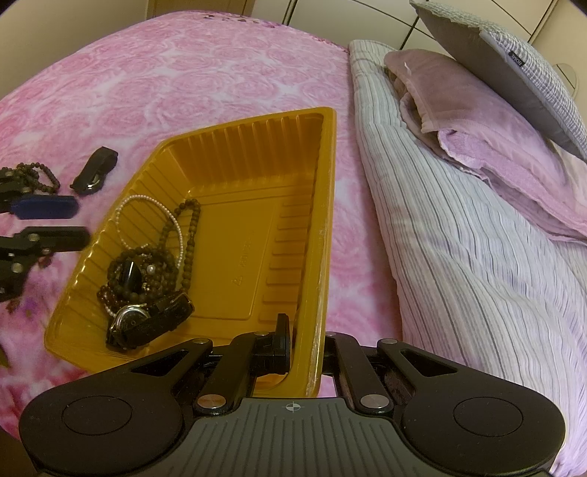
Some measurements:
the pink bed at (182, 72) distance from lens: 514 millimetres
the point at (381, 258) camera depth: 351 millimetres
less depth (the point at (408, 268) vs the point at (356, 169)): the point at (408, 268)
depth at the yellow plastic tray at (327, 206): 157 millimetres
